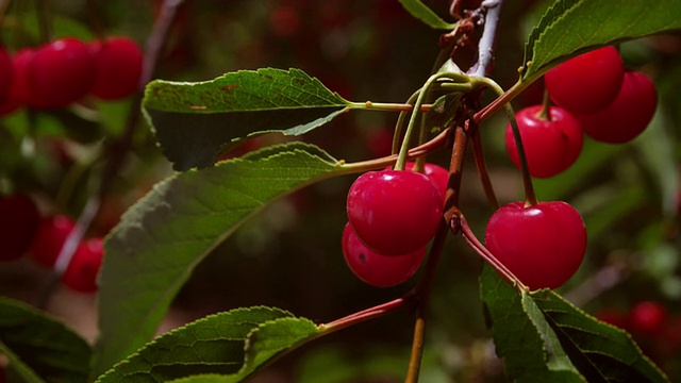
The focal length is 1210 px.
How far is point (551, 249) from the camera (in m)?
0.221
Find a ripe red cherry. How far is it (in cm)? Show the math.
Position in the image: (537, 242)
Endpoints: (487, 227), (583, 254)
Apparent size = √((583 - 487)² + (254 - 227)²) = 100 px
True size ≈ 1.8 cm
Depth = focal length × true size / apparent size = 1210 × 1.8 / 100 = 21.8 cm
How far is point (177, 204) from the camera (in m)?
0.276
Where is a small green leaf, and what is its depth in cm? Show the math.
Position in the image: (188, 236)
Endpoints: (95, 364), (301, 143)
Apparent size = √((301 - 95)² + (364 - 143)²) = 302 px
True size ≈ 6.9 cm
Depth = focal length × true size / apparent size = 1210 × 6.9 / 302 = 27.6 cm
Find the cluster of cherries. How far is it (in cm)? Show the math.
Position in the image: (583, 111)
Endpoints: (511, 157), (642, 72)
Apparent size = √((642 - 511)² + (157 - 72)²) = 156 px
True size ≈ 3.2 cm
Depth = focal length × true size / apparent size = 1210 × 3.2 / 156 = 24.8 cm
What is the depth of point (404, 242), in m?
0.218
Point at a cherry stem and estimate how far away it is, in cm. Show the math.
Position in the image: (517, 143)
Endpoints: (491, 79), (536, 203)
Apparent size = √((536 - 491)² + (203 - 79)²) = 132 px
True size ≈ 2.5 cm
Depth = focal length × true size / apparent size = 1210 × 2.5 / 132 = 22.9 cm
